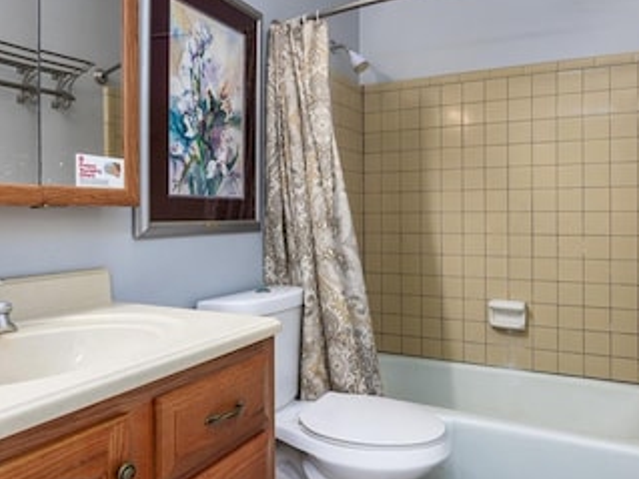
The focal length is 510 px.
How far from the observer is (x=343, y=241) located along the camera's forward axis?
1.99 metres

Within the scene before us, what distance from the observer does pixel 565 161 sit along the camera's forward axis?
7.52ft

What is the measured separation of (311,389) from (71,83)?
1.26 metres

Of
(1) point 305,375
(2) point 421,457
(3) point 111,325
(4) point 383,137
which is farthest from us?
(4) point 383,137

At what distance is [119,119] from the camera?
4.45ft

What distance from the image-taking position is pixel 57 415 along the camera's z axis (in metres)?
0.72

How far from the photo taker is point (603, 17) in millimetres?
2199

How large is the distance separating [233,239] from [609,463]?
148 cm

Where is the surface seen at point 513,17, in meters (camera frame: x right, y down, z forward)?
(0.96, -1.09, 2.39)

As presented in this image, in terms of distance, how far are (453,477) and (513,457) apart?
0.25 m

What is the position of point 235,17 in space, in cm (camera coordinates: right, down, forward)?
(-29, -79, 180)

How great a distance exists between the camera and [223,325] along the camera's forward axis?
109 centimetres

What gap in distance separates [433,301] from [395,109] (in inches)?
41.2

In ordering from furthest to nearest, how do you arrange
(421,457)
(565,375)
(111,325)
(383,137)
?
(383,137) → (565,375) → (421,457) → (111,325)

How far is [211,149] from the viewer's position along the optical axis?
5.63ft

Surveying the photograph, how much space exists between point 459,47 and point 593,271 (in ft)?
4.22

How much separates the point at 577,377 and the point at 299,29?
196 cm

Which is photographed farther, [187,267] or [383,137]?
[383,137]

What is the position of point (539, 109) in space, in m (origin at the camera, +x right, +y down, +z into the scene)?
(1.06, -0.62, 2.33)

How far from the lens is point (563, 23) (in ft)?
7.49

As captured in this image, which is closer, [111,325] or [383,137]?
[111,325]

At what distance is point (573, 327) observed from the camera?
7.56 ft

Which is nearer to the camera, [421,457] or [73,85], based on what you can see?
[73,85]
